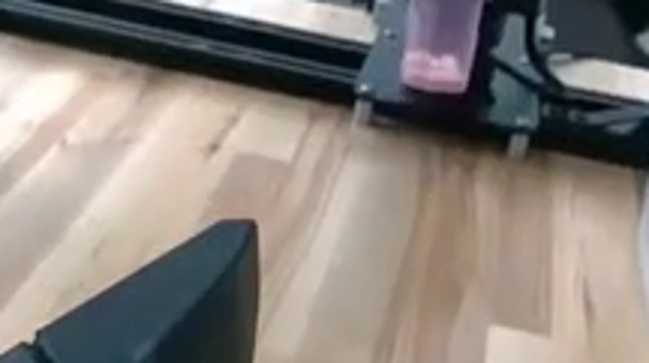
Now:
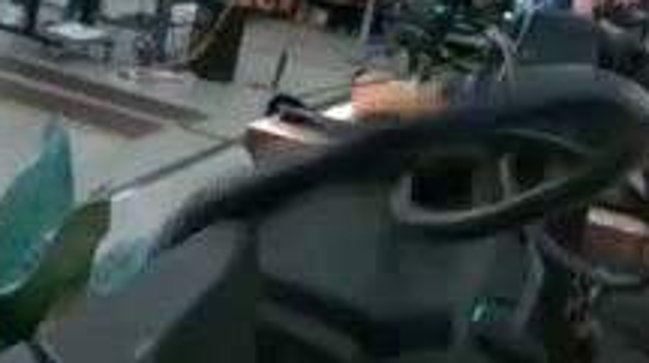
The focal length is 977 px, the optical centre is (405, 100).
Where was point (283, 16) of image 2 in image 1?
out of view
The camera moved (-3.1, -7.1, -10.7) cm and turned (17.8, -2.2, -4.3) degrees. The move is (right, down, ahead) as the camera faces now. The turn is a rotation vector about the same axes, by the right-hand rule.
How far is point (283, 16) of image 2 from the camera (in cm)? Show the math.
Same point in image 1: out of view, so can't triangulate
Depth by eye: about 561.1 cm
